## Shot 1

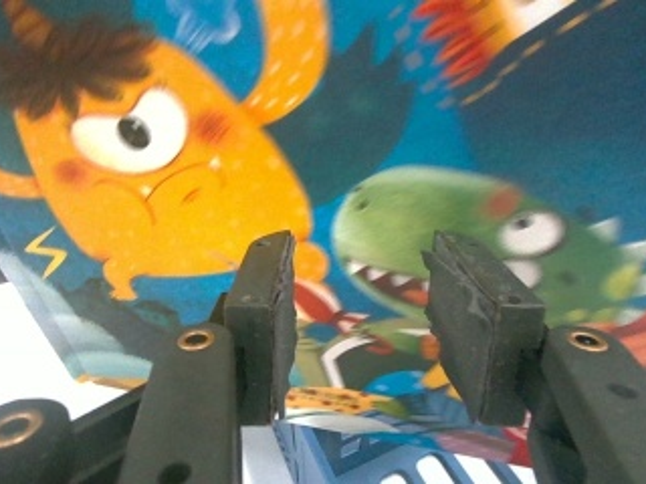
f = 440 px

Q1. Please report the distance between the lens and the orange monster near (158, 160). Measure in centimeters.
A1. 11.0 cm.

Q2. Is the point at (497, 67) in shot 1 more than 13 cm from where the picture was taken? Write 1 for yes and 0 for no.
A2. 0

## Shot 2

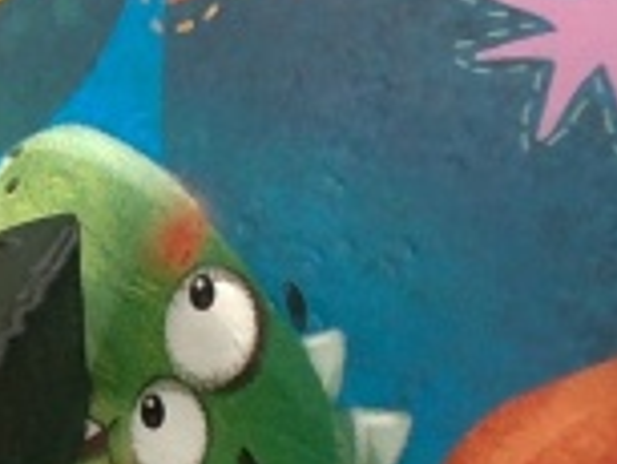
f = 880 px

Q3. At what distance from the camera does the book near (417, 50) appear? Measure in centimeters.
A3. 8.5 cm.

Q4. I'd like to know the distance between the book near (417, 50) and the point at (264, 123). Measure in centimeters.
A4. 1.8 cm.

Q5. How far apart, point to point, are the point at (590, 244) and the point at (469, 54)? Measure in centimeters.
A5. 2.1 cm.

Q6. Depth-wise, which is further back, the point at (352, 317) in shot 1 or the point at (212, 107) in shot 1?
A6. The point at (352, 317) in shot 1.

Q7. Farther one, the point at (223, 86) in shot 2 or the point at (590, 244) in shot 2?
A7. The point at (223, 86) in shot 2.

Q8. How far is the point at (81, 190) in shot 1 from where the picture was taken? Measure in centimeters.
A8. 12.3 cm.

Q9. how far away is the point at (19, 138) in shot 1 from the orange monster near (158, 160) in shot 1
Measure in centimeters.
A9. 4.1 cm.

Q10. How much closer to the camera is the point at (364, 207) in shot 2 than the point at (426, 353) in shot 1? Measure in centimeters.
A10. 5.0 cm.

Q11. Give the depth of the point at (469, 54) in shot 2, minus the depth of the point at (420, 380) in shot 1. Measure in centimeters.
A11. -6.4 cm.

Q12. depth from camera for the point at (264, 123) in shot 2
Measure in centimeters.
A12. 9.3 cm.

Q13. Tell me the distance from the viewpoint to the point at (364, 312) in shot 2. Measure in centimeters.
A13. 8.5 cm.

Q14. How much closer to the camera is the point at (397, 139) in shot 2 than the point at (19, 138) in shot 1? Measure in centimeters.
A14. 3.2 cm.

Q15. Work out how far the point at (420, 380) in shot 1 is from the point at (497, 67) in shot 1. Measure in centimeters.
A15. 10.2 cm.

